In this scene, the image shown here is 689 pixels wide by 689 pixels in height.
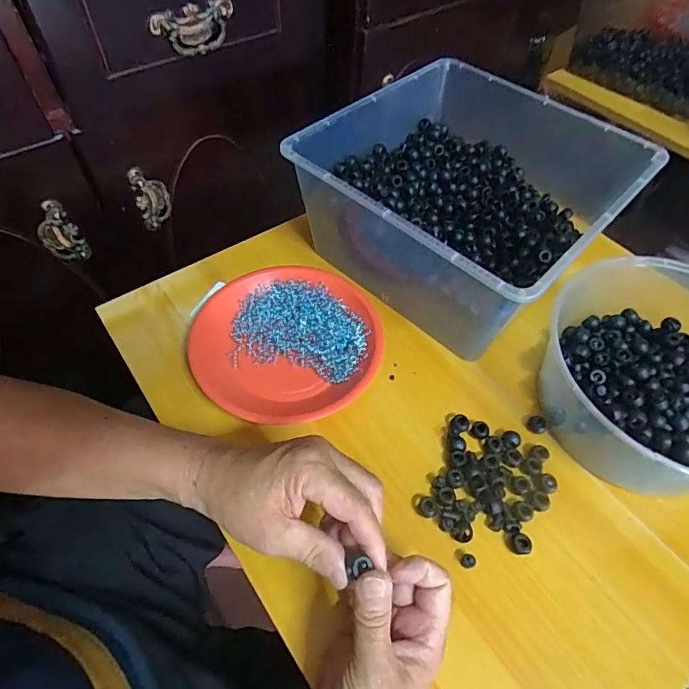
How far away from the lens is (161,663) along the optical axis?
0.363m

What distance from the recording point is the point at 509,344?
51.3cm

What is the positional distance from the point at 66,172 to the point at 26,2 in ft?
0.517

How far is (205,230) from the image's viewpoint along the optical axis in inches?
26.34

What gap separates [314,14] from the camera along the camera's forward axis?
1.770ft

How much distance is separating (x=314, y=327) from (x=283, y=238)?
6.20 inches

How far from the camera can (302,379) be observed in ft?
1.550

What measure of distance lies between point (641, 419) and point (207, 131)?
57.4 centimetres

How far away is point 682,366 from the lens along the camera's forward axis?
435 millimetres

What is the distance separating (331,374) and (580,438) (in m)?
0.244

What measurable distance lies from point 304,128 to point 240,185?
18.7cm

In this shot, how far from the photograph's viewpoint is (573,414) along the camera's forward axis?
43.0 centimetres

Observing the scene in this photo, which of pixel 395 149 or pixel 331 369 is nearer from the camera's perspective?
pixel 331 369

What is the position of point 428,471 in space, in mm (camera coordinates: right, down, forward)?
(78, 117, 423)

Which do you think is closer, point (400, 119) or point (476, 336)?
point (476, 336)

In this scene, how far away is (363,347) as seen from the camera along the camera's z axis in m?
0.478

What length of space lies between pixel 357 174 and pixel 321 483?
39.8cm

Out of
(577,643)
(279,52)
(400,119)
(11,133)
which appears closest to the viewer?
(577,643)

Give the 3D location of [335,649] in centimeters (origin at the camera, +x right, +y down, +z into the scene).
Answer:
(-0.7, 22.4, 33.7)

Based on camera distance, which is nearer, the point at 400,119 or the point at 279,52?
the point at 279,52

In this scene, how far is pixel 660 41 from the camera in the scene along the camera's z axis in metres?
0.926

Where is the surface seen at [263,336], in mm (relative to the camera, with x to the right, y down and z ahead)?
(-87, -9, 494)

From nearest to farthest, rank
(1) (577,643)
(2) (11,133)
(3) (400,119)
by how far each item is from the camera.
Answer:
(1) (577,643) → (2) (11,133) → (3) (400,119)
